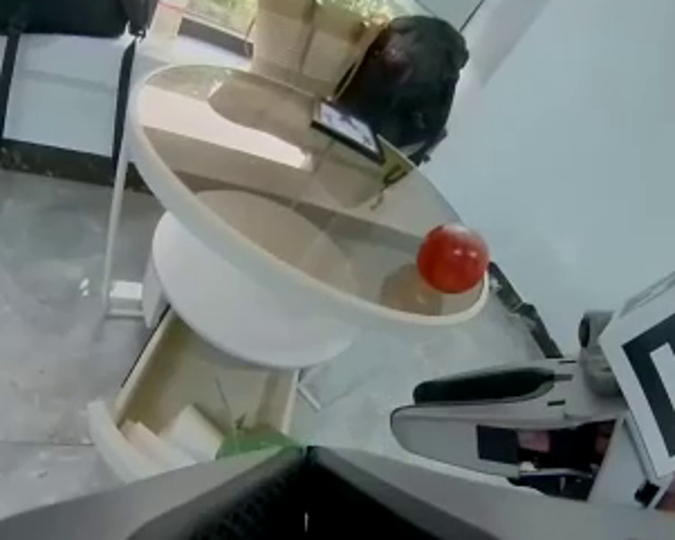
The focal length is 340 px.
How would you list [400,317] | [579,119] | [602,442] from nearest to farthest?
[602,442], [400,317], [579,119]

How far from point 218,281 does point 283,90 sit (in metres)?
0.434

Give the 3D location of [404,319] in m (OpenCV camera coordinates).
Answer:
(0.068, 0.050, 0.340)

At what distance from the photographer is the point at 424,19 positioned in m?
0.877

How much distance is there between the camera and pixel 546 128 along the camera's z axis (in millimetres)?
1229

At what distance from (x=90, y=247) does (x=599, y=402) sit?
93.2 cm

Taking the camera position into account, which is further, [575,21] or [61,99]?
[575,21]

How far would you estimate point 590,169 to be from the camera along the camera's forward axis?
150.1 cm

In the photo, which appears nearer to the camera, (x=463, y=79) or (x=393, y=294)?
(x=393, y=294)

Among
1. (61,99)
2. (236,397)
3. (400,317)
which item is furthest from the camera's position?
(61,99)

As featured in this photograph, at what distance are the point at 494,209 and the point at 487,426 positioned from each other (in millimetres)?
1583

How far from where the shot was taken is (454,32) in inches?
33.49

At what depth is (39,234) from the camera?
64.8 centimetres

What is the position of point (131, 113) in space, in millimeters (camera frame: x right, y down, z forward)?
(-234, -184, 334)

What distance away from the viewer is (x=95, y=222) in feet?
2.511

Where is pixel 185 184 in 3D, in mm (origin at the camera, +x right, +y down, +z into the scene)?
(-148, -85, 309)

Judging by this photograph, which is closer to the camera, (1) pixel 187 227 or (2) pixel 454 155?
(1) pixel 187 227

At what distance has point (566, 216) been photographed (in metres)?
1.743

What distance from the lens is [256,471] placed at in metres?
0.084

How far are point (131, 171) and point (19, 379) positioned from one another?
2.104ft

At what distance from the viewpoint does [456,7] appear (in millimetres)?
1004

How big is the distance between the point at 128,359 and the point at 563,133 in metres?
1.720

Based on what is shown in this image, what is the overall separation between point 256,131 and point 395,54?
60.2cm
